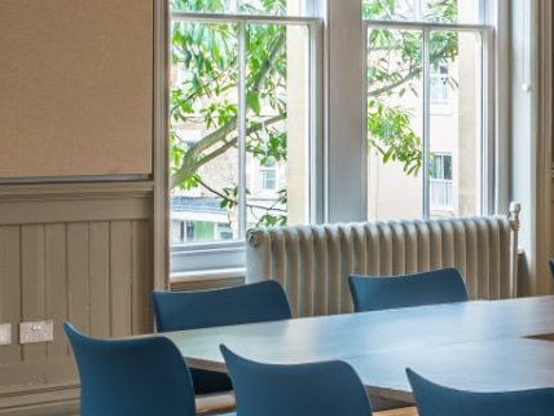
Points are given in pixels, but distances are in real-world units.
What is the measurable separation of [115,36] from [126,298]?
1082mm

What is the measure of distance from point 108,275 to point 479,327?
256cm

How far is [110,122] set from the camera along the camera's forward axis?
7.71 meters

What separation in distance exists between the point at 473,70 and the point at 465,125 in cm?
27

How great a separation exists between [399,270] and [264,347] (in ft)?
10.9

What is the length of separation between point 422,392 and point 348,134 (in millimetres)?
4734

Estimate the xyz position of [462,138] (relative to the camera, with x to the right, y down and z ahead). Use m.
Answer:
(0.90, -0.34, 9.06)

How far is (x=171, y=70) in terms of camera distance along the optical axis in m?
8.05

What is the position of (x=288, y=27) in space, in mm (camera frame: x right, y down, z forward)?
(53, -806, 8396)

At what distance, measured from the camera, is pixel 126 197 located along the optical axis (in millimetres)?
7821

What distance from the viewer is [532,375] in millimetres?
4551

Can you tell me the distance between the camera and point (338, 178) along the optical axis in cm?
854

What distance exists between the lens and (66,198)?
7642mm

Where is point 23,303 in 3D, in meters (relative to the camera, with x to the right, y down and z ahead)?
(-0.97, 0.37, 7.59)

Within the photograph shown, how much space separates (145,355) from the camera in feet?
15.3

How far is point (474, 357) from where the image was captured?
492 cm

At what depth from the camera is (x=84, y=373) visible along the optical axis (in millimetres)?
4827

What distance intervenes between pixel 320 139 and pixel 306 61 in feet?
1.18
